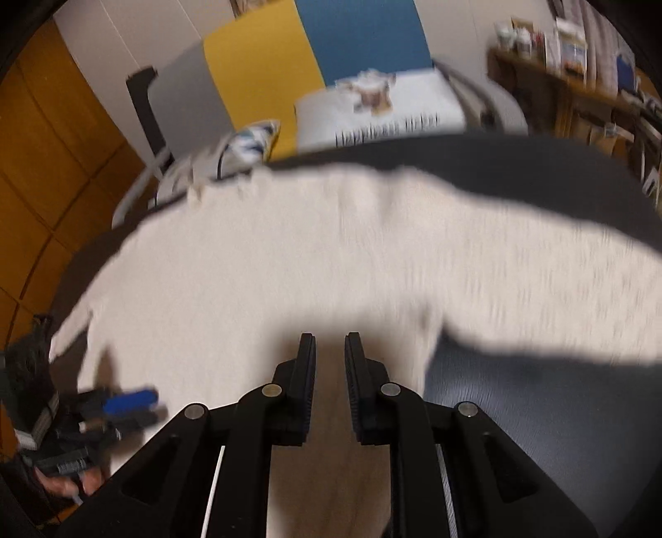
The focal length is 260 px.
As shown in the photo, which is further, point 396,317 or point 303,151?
point 303,151

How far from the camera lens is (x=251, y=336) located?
18.4 centimetres

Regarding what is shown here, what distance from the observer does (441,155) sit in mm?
249

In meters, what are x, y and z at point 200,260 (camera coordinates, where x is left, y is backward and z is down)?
(0.142, -0.259, -0.018)

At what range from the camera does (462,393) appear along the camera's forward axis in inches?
4.75

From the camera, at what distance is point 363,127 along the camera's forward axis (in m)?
0.559

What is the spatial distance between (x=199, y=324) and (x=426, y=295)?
19.1cm

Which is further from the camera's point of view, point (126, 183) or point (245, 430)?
point (126, 183)

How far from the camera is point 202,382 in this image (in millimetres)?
173

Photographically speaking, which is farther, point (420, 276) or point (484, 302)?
point (420, 276)

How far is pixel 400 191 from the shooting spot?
0.203 meters

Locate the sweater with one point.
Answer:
[331, 257]

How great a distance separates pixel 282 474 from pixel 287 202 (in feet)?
0.806

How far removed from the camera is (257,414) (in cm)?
6.0

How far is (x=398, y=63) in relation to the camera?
1.900ft

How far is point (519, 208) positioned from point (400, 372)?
17.7cm

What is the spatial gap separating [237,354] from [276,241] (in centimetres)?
11.0

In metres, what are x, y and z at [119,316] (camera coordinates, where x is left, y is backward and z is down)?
(0.286, -0.261, 0.057)

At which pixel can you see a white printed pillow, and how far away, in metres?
(372,112), 0.546 metres
